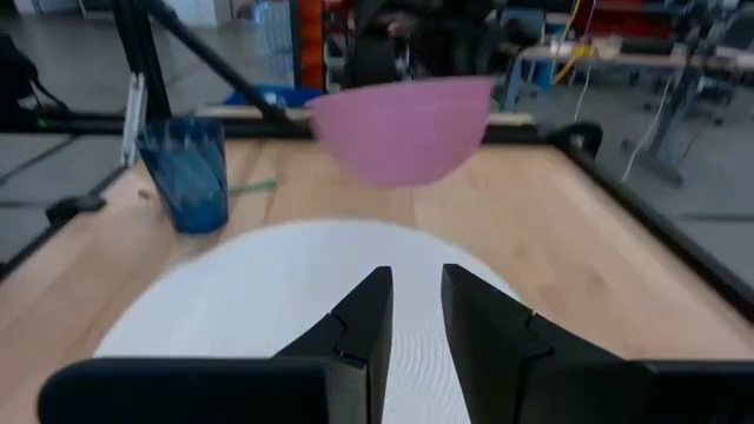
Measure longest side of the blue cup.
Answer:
About 13.3 centimetres.
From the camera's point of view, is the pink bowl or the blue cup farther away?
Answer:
The blue cup.
